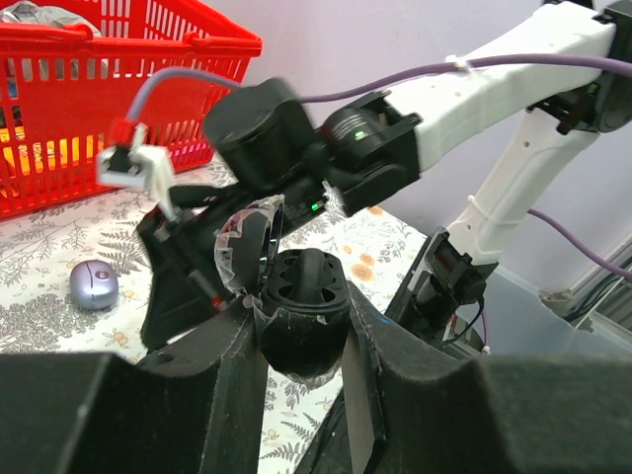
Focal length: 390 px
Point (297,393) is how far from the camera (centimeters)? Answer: 43.5 cm
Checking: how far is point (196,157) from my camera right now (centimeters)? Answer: 68.5 cm
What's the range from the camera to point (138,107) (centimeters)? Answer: 28.3 cm
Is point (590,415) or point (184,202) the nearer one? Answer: Point (590,415)
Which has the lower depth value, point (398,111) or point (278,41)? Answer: Point (398,111)
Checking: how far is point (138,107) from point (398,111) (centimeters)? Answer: 19.9 cm
